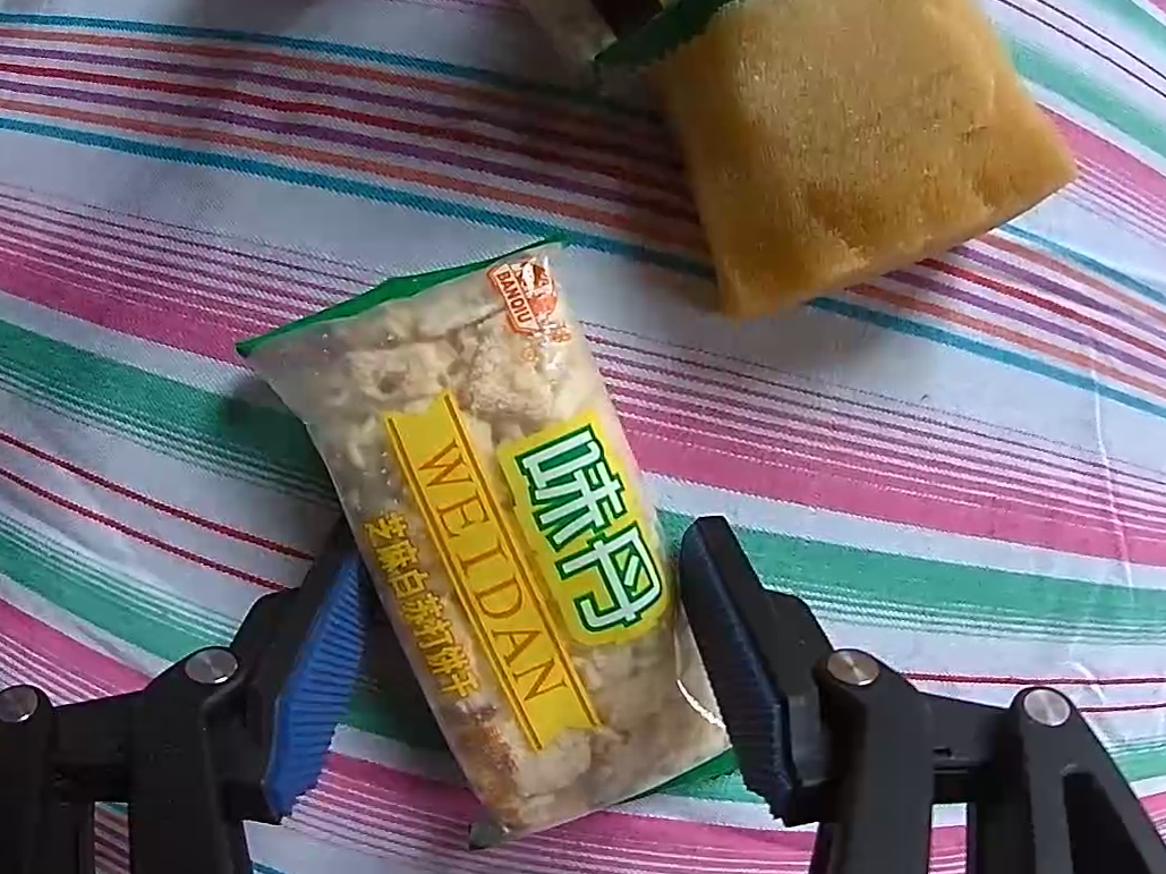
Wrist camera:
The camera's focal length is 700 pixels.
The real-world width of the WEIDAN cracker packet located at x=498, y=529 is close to 4.6 cm.
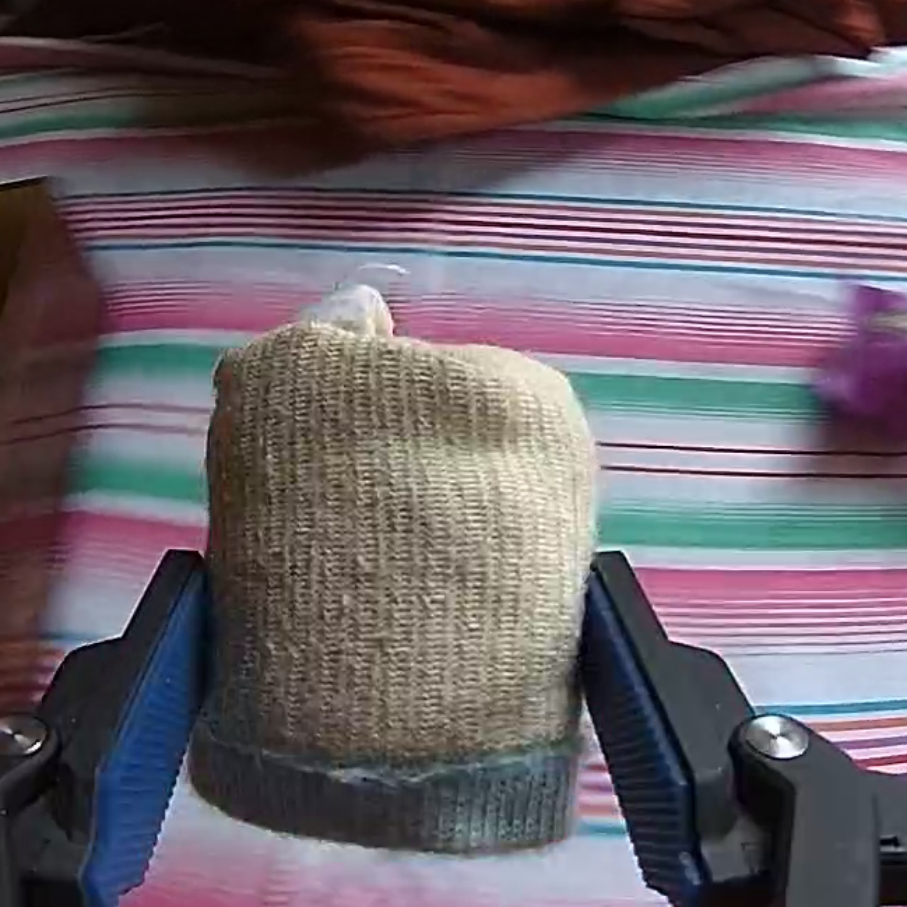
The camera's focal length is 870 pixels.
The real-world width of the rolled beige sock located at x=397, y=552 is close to 5.0 cm.
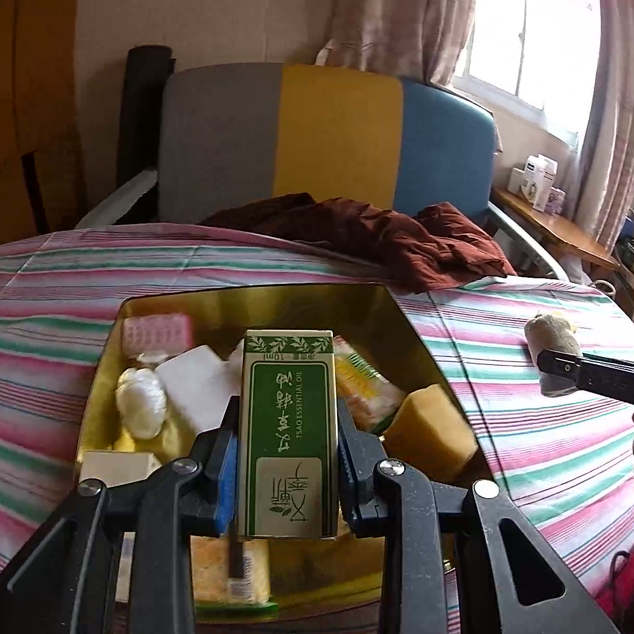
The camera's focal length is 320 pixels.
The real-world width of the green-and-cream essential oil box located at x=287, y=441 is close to 3.1 cm.
